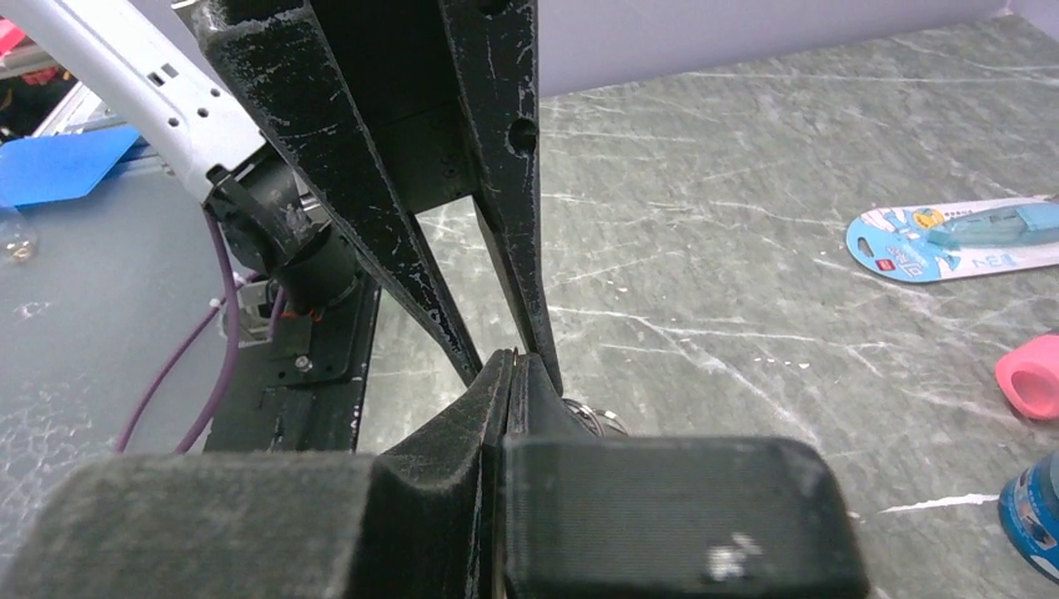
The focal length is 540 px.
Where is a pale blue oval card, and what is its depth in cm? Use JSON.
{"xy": [949, 240], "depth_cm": 41.1}
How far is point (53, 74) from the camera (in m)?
1.003
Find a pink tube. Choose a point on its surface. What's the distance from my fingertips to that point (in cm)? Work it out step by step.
Where the fingertips would meet: pixel (518, 365), depth ≈ 14.9 cm
Pink tube: pixel (1030, 374), depth ≈ 31.4 cm
Ahead = object depth − fingertip depth = 31.4 − 14.9 = 16.5 cm
Right of the fingertips ≈ 29.4 cm
Down from the fingertips ≈ 2.7 cm
Straight-line distance = √(ahead² + right² + down²) = √(16.5² + 29.4² + 2.7²) = 33.8 cm
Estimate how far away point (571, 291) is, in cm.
44.9
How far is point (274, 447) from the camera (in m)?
0.394
